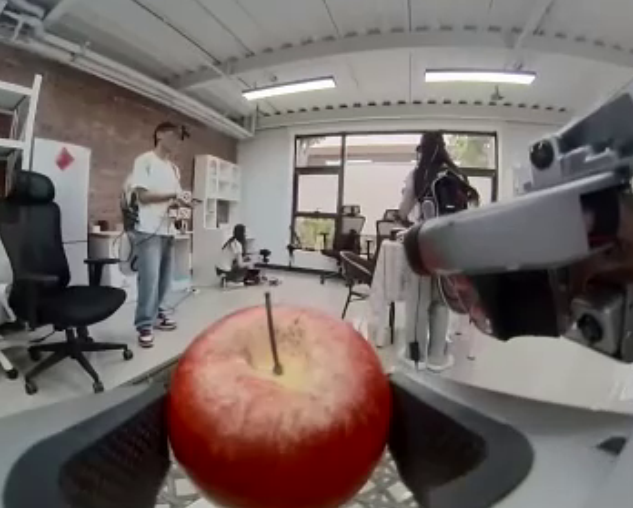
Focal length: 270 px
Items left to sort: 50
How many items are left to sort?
50 items
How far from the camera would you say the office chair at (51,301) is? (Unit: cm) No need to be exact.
91 centimetres
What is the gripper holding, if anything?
The gripper is holding a red apple.
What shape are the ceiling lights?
The ceiling lights are long, narrow rectangles.
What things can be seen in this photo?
Apple, gripper, people, chairs, shelves, window, ceiling lights
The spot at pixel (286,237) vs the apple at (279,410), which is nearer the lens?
the apple at (279,410)
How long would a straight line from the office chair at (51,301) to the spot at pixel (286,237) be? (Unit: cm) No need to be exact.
392 centimetres
